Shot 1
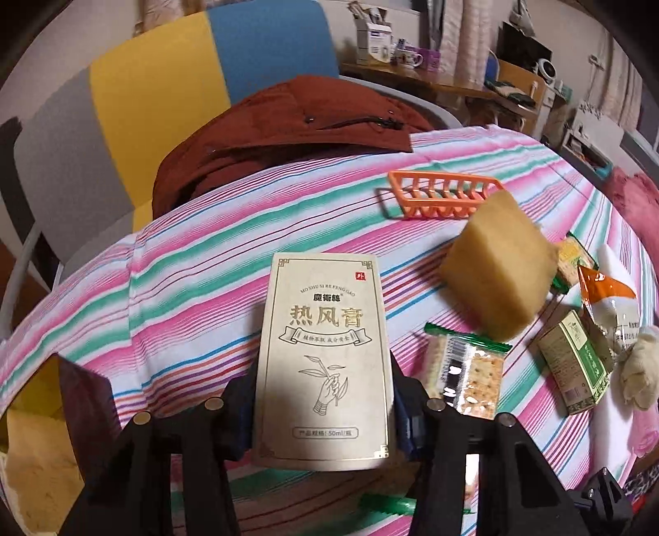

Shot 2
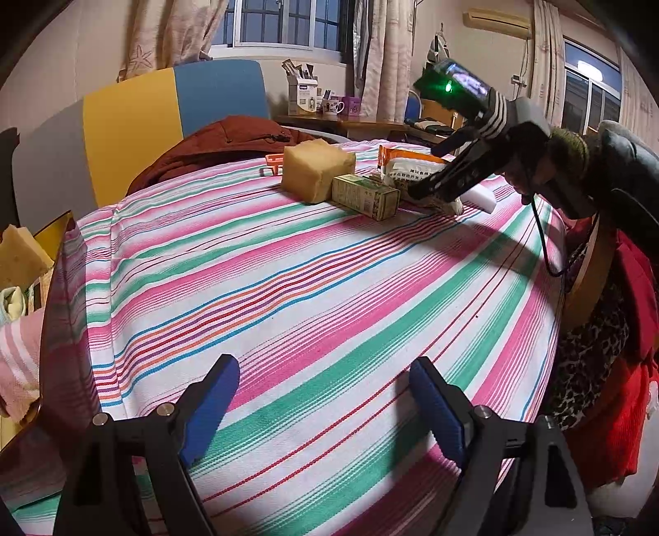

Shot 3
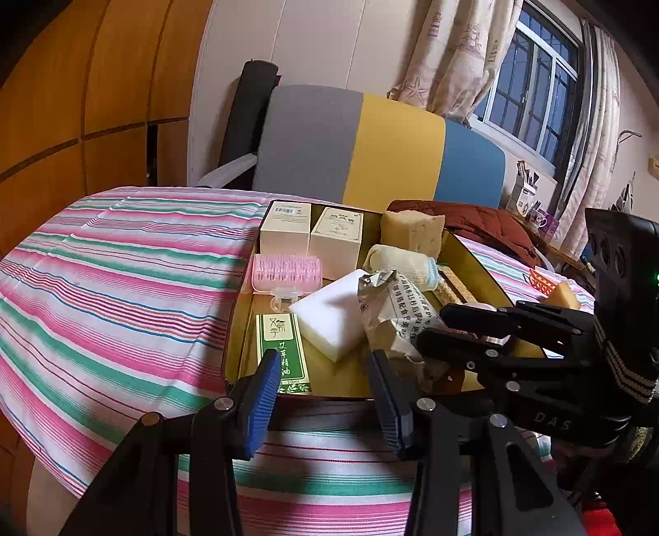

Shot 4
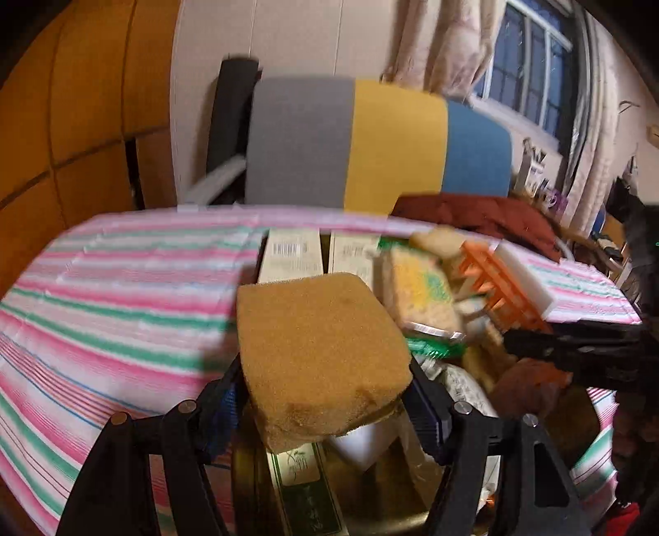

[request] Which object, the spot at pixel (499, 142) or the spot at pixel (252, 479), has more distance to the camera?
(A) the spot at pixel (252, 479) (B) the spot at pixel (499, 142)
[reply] (B)
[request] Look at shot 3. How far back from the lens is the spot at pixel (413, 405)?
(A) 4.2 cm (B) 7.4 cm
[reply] (B)
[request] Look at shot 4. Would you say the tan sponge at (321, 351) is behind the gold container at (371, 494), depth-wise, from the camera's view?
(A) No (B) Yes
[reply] (A)
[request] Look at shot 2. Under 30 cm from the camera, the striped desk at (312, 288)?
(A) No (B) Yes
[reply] (B)
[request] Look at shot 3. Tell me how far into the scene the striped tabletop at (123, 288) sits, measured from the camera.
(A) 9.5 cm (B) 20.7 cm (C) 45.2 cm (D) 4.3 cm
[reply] (B)
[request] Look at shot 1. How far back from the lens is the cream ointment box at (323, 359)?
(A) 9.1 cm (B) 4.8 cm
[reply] (A)
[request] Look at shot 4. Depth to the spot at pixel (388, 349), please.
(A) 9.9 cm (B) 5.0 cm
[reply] (A)
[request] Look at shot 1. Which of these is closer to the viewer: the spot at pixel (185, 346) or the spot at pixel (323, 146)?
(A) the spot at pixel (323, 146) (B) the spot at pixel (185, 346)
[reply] (B)
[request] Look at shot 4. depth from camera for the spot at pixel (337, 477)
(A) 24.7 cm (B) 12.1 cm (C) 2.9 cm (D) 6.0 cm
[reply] (B)
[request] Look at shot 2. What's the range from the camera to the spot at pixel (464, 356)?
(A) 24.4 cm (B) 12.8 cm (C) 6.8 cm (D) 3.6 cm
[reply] (B)
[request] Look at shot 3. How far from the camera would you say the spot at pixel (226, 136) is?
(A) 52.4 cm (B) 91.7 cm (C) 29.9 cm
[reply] (B)
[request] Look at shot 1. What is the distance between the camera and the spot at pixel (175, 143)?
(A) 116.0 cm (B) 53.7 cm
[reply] (B)
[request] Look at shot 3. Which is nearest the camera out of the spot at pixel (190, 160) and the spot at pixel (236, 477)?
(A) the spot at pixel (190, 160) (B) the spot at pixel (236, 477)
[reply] (B)
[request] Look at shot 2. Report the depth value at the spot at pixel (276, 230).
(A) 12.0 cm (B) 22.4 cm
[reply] (B)
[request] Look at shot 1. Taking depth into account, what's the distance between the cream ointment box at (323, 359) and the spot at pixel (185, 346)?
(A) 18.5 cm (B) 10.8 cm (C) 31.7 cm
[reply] (B)
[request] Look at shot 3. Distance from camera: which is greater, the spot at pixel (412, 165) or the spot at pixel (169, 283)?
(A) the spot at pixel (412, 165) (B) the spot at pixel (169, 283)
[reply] (A)
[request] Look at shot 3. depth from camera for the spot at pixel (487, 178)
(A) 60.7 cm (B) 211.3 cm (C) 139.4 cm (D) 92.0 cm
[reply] (D)
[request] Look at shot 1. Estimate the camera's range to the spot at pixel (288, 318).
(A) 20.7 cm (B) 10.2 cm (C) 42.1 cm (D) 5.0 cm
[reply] (B)
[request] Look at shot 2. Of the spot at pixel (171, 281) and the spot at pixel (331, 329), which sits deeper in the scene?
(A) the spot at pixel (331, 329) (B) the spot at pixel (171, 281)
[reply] (B)
